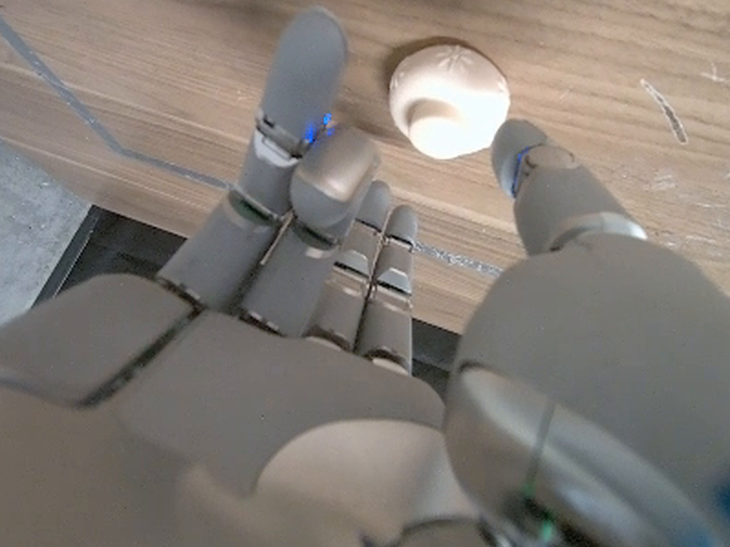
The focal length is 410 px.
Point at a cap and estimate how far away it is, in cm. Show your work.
Location: (449, 99)
Edge pixels: (392, 115), (508, 86)
Size in the image = sqrt((508 - 392)**2 + (115 - 86)**2) = 120 px
Physical size ~ 4.6 cm
Depth = focal length * physical size / size in the image = 410 * 4.6 / 120 = 15.7 cm
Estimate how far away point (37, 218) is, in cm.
57.2
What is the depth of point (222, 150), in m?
0.305
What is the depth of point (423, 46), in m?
0.161
